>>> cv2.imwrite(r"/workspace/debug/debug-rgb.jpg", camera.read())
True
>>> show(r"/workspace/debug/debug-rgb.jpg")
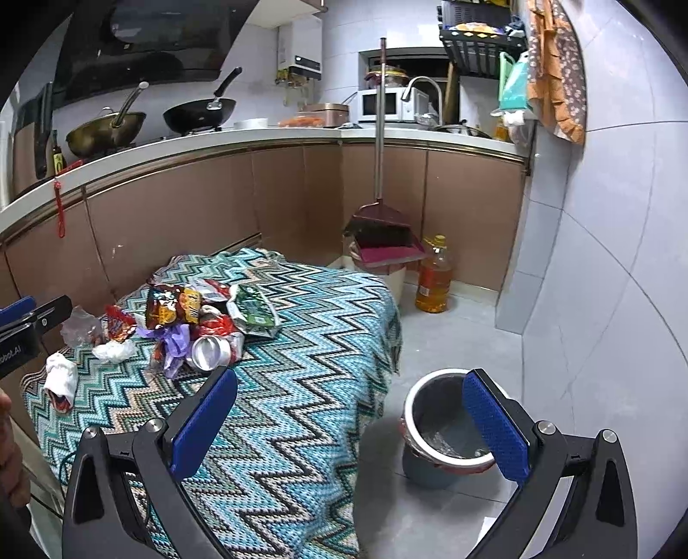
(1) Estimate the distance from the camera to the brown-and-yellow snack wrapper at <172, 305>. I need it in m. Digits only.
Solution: 0.304
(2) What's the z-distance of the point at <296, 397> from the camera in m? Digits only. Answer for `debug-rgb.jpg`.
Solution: 0.285
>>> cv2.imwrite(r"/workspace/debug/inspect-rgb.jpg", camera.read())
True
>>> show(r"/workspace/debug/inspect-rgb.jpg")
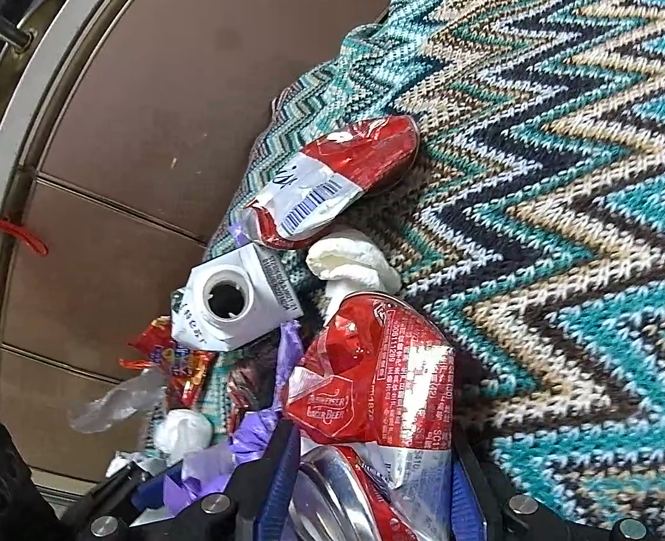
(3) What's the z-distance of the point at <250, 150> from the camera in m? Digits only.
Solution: 0.484
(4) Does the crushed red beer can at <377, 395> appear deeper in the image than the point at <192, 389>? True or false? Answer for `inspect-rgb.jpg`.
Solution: False.
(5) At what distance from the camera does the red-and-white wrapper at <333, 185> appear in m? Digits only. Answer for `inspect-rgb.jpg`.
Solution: 0.165
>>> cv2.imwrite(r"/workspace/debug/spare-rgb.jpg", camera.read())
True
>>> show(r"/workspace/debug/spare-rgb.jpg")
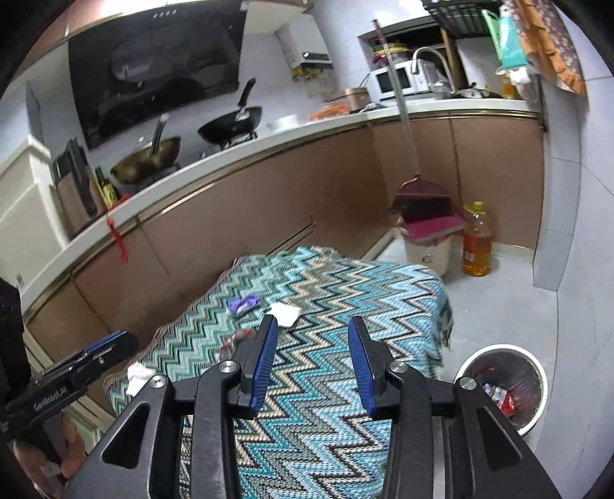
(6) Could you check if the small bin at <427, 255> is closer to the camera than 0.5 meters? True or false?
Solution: False.
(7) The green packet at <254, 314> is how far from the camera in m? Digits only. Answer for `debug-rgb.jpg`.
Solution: 0.363
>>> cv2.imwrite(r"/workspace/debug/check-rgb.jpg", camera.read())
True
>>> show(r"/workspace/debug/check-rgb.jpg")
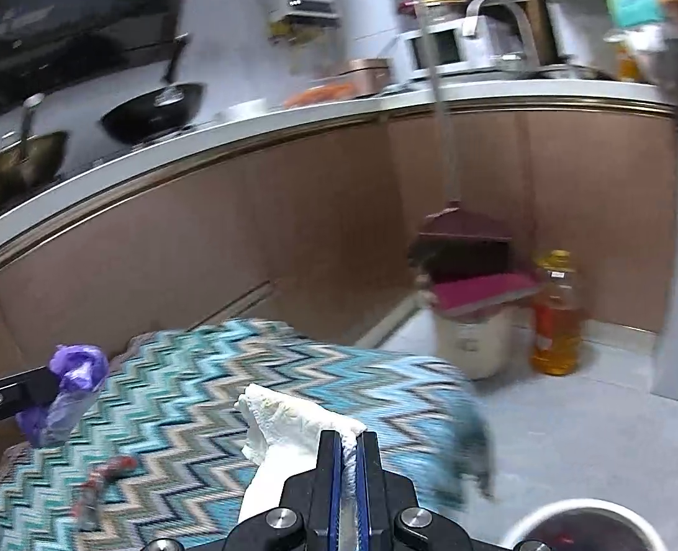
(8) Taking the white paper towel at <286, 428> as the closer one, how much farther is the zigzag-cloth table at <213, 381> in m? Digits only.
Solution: 0.334
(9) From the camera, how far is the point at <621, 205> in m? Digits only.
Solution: 0.826
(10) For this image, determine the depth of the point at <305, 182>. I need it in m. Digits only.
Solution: 0.974
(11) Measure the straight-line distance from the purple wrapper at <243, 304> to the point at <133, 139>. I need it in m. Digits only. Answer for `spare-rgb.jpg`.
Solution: 1.058
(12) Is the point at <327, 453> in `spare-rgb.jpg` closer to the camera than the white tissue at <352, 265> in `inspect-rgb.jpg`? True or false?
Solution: False.
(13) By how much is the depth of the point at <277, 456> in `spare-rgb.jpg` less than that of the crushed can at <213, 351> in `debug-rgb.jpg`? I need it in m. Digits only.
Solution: 0.088
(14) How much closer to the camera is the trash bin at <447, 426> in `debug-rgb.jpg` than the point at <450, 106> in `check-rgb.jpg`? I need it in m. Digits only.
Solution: 0.441
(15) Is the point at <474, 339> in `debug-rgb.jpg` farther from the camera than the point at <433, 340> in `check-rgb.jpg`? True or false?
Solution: False.
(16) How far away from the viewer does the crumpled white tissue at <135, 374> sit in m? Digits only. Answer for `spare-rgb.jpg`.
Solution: 0.333
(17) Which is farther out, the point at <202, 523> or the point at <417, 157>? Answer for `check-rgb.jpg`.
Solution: point at <417, 157>
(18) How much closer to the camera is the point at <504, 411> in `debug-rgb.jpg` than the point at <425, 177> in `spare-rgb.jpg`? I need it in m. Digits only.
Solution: 0.993
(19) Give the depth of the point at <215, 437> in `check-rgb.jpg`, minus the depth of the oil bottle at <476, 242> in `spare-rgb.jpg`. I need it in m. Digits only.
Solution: -0.504
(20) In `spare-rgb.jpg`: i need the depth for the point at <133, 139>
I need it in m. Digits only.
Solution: 0.801
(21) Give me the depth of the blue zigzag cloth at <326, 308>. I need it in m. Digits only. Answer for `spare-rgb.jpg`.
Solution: 0.438
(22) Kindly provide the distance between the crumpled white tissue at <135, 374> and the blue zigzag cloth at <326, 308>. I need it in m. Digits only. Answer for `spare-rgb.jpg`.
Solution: 0.415
